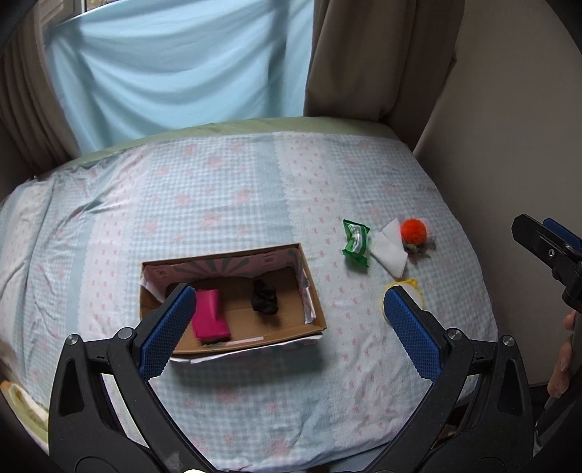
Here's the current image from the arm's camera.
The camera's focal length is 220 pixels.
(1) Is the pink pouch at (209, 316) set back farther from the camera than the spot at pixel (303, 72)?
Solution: No
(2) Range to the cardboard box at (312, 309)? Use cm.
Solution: I'd estimate 35.7 centimetres.
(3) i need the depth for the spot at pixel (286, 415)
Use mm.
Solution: Roughly 305 millimetres from the viewpoint.
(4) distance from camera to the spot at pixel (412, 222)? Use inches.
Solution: About 19.7 inches.
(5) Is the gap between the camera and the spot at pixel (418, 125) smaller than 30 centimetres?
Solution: No
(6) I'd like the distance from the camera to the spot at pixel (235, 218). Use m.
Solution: Somewhere near 0.529 metres.
